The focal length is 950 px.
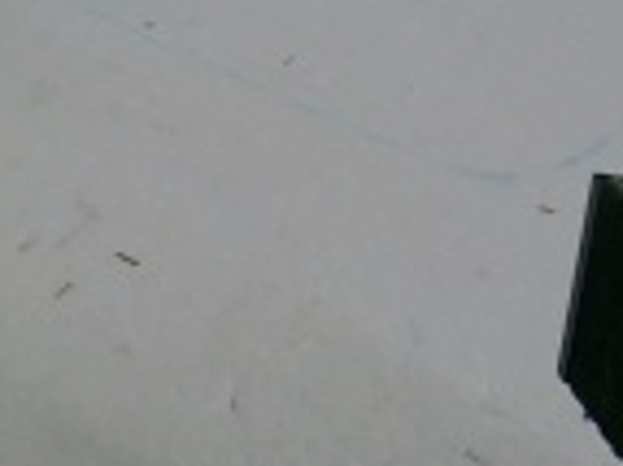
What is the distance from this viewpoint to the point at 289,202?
8.26 inches

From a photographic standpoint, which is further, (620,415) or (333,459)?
(333,459)

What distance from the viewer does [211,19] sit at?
0.250 metres

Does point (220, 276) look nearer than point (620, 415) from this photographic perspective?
No

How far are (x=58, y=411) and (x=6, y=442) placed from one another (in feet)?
0.036

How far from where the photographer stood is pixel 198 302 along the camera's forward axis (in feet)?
0.619

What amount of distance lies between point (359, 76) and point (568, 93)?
0.165ft

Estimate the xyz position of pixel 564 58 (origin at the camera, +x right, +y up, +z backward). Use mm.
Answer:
(61, 43, -253)

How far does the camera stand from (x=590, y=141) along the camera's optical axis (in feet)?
0.765

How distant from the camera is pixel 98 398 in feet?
0.560

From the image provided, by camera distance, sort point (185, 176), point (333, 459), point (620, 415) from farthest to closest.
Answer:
point (185, 176) → point (333, 459) → point (620, 415)

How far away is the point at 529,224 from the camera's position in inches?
8.40

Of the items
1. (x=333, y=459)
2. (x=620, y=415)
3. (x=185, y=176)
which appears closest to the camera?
(x=620, y=415)

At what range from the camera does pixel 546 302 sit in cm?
20.0

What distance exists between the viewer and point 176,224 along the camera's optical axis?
0.201 metres

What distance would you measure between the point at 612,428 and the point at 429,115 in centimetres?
13.4

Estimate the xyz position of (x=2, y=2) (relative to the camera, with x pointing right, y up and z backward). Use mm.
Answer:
(-82, 62, -246)

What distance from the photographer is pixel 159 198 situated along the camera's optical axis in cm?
20.6

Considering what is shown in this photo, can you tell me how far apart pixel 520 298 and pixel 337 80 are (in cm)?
7.3

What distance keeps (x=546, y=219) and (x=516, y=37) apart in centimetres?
6.3

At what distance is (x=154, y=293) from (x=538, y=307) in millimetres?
77

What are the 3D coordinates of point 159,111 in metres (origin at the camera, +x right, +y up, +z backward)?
(-0.037, 0.029, -0.224)
